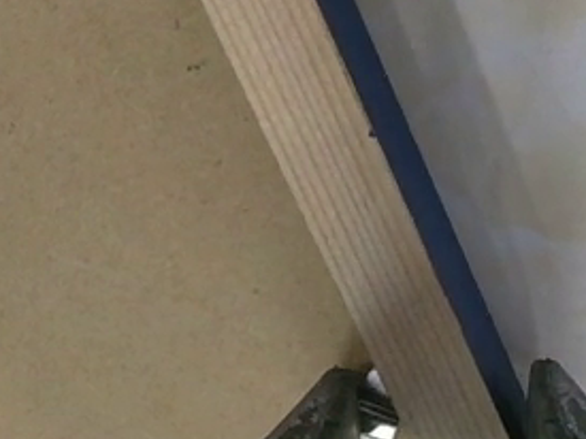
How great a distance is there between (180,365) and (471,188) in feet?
0.196

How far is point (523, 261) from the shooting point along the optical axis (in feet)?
0.472

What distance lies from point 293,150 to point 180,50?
0.081 feet

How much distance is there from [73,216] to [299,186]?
1.72 inches

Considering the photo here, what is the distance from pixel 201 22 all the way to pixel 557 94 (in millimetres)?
54

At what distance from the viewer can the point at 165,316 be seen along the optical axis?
0.162 metres

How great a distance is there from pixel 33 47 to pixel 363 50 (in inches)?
2.05

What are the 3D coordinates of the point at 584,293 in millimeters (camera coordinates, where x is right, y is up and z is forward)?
(47, -12, 143)

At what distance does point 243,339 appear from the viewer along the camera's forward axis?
15.9 centimetres

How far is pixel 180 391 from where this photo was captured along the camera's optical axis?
16.7 centimetres

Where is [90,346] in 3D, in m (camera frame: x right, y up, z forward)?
(-0.034, -0.022, 0.169)

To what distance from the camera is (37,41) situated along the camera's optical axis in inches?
5.96

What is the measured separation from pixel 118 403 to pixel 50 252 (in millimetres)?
30

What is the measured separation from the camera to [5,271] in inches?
6.61

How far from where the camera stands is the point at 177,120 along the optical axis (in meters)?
0.149

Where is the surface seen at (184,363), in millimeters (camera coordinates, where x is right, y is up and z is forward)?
(-18, -25, 164)

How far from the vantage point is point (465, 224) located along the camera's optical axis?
14.5 centimetres

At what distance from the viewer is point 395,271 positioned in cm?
13.7
